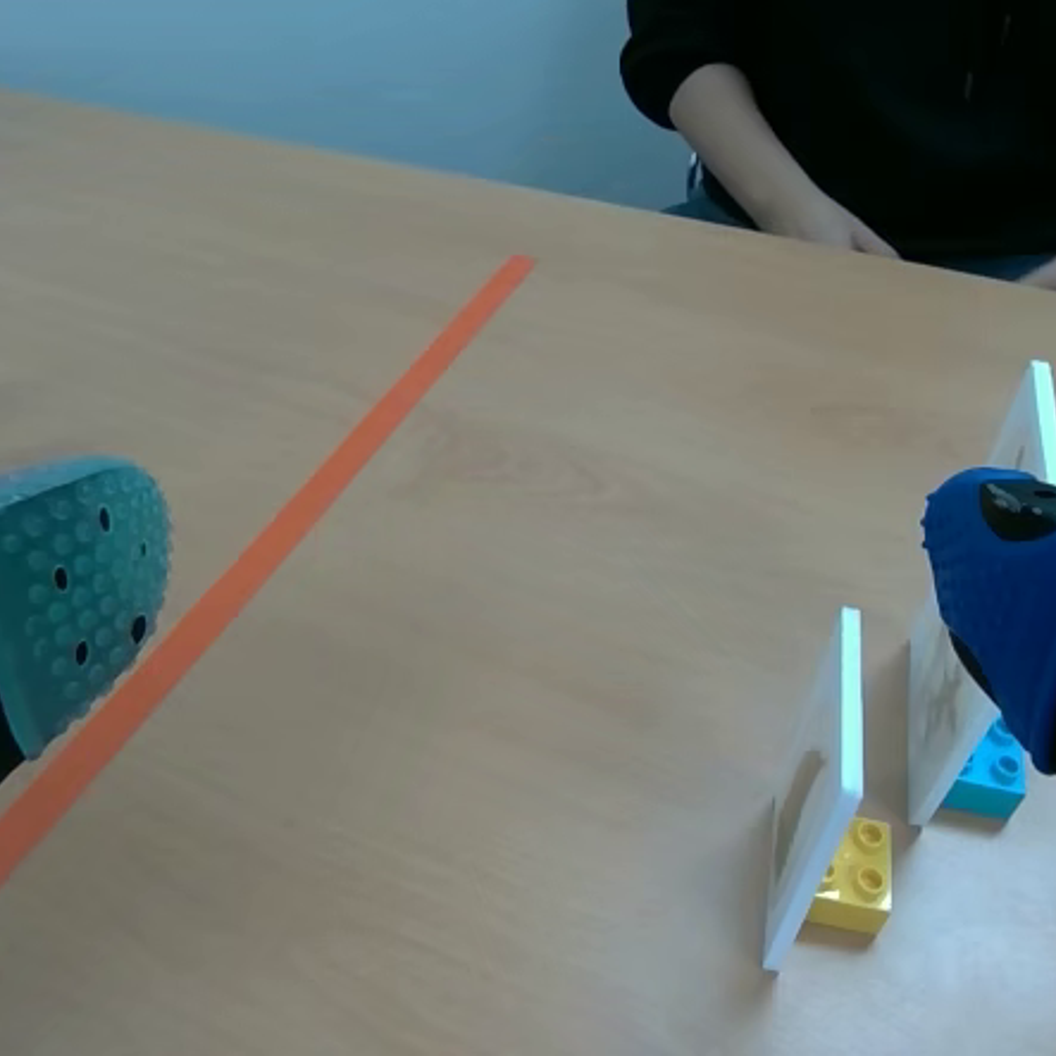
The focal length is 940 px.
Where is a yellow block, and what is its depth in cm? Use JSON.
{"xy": [854, 887], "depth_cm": 30.8}
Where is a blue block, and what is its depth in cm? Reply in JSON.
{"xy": [992, 783], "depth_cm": 33.8}
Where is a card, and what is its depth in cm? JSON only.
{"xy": [949, 711], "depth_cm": 32.2}
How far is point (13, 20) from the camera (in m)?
0.961
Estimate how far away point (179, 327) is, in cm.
56.4
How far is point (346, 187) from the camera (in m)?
0.703
